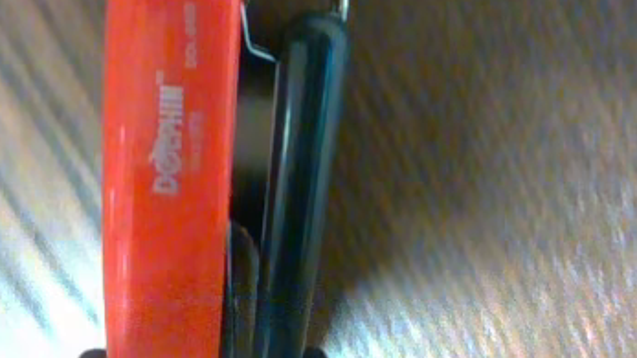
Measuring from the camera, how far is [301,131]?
0.289 ft

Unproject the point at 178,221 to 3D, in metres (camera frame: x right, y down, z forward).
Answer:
(-0.018, 0.005, 0.075)

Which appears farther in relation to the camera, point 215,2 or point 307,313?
point 307,313

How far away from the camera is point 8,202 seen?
0.094 metres

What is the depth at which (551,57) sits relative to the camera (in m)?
0.092

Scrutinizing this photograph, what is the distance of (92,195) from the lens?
9.4 centimetres

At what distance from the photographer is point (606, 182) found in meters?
0.099

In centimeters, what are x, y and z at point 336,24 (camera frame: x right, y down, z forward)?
(0.2, -2.2, 8.5)

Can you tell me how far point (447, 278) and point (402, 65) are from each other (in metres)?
0.036

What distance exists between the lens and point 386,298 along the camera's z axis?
0.104 meters

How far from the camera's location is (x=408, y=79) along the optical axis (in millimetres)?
92

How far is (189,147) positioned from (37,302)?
0.167 feet

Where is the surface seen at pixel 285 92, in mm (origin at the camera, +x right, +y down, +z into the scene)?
(-5, -13, 87)

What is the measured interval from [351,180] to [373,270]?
0.016 meters

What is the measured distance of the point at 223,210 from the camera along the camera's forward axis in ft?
0.254

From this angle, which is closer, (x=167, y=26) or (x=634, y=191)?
(x=167, y=26)

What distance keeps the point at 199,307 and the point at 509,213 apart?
0.051 m

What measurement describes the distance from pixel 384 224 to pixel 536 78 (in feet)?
0.102

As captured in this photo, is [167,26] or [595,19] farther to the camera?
[595,19]

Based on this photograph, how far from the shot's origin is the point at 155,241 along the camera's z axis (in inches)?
2.94
